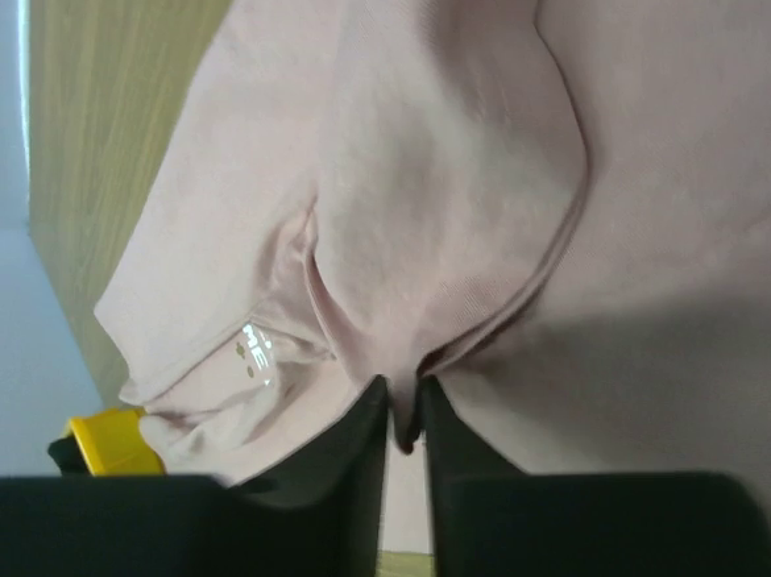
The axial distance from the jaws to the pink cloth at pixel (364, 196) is 0.042 metres.
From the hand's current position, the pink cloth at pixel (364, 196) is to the left.
